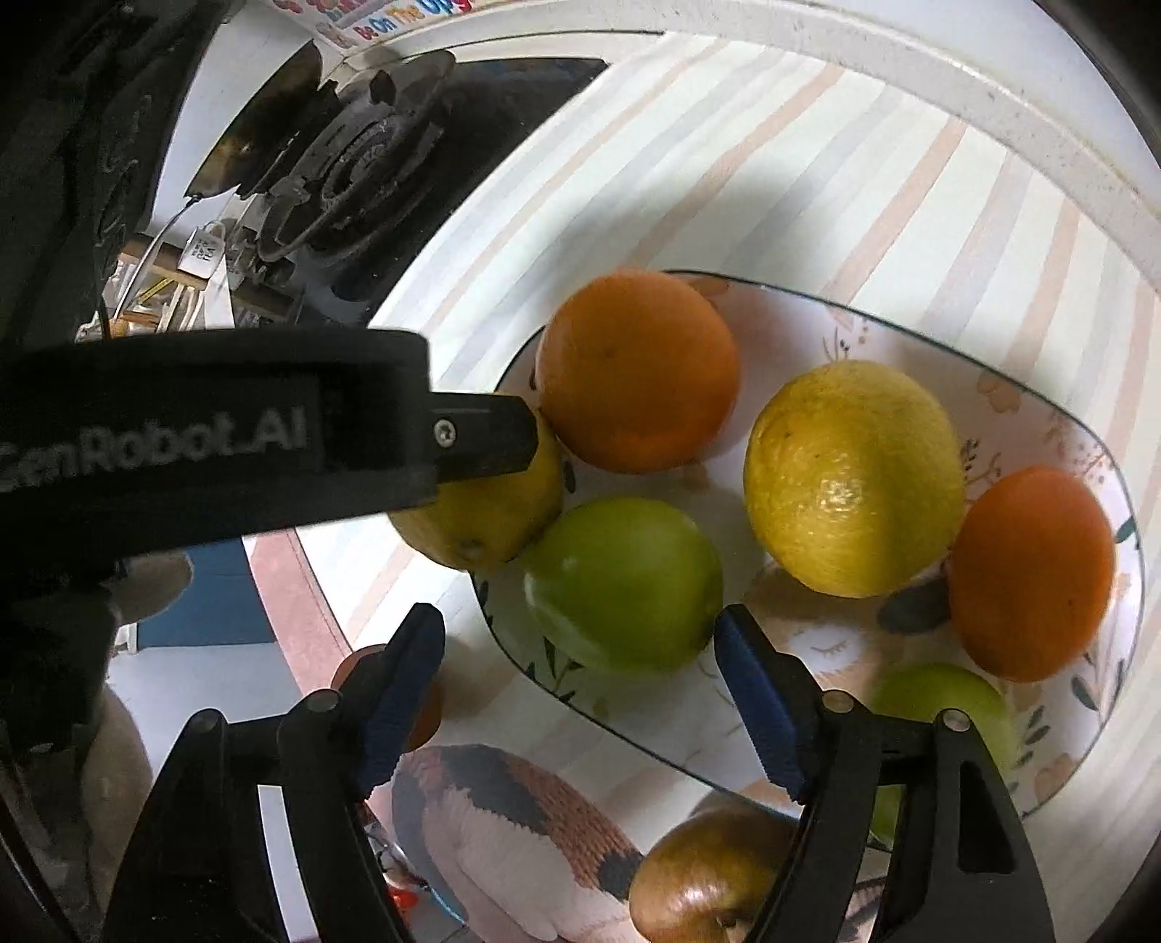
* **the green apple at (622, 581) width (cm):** 5.5
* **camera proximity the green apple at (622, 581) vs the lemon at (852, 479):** lemon
